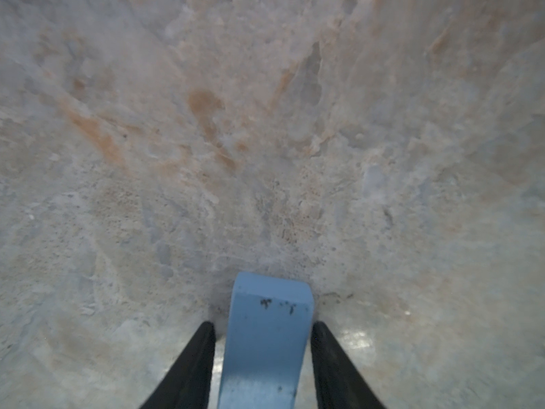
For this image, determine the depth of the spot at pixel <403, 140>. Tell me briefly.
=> Looks like 8.7 cm.
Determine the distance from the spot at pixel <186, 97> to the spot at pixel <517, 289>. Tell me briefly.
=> Close to 15.0 cm.
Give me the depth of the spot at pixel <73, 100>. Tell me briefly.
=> That's 8.1 cm.
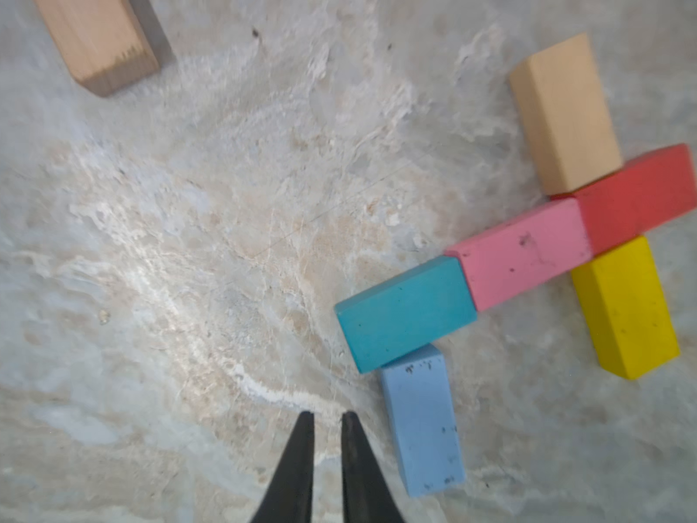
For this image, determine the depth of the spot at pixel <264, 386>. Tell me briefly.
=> Looks like 13.8 cm.
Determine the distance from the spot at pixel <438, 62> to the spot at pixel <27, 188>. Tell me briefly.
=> Close to 18.7 cm.
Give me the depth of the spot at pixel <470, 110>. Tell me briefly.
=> That's 14.3 cm.
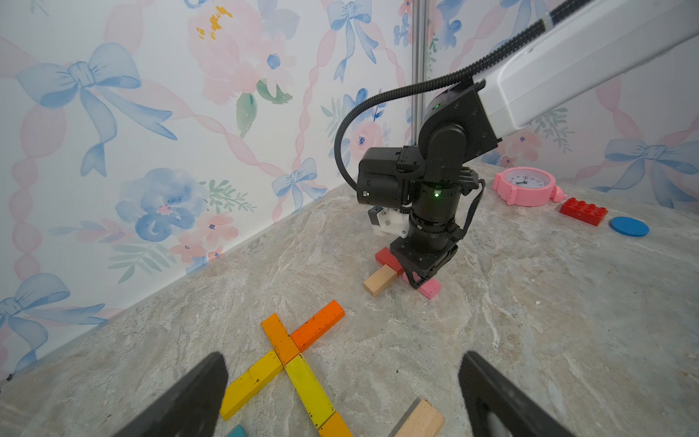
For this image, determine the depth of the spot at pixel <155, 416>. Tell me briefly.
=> Looks like 6.4 cm.
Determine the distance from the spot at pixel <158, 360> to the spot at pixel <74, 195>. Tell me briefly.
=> Close to 30.2 cm.
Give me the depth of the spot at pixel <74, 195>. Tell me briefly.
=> That's 41.9 cm.
